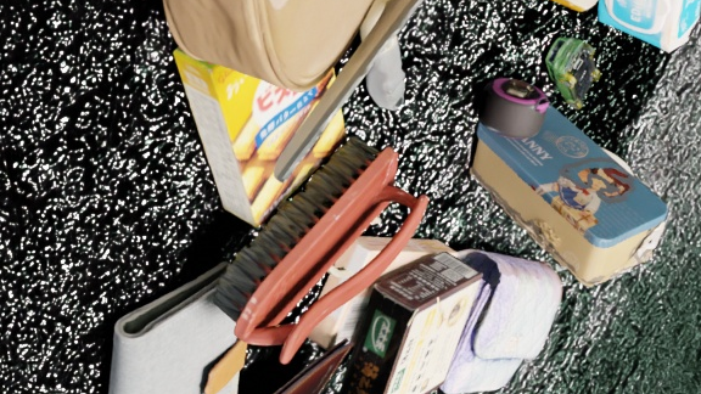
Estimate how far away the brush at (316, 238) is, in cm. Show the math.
Edge pixels: (234, 333), (396, 171)
True span across the view ≈ 14.1 cm
Span in the image = sqrt((396 - 234)^2 + (333 - 171)^2) = 229 px
Focal length ≈ 1120 px
Depth = focal length * true span / span in the image = 1120 * 14.1 / 229 = 69.0 cm
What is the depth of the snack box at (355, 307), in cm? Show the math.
Edge pixels: (313, 343), (434, 239)
True span across the view ≈ 12.9 cm
Span in the image = sqrt((434 - 313)^2 + (343 - 239)^2) = 160 px
Depth = focal length * true span / span in the image = 1120 * 12.9 / 160 = 90.3 cm
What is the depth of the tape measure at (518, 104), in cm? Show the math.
Edge pixels: (481, 107), (549, 107)
True span across the view ≈ 5.7 cm
Span in the image = 549 - 481 = 68 px
Depth = focal length * true span / span in the image = 1120 * 5.7 / 68 = 93.9 cm
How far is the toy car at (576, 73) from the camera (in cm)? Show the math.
Edge pixels: (574, 37), (574, 109)
True span across the view ≈ 6.8 cm
Span in the image = 109 - 37 = 72 px
Depth = focal length * true span / span in the image = 1120 * 6.8 / 72 = 105.8 cm
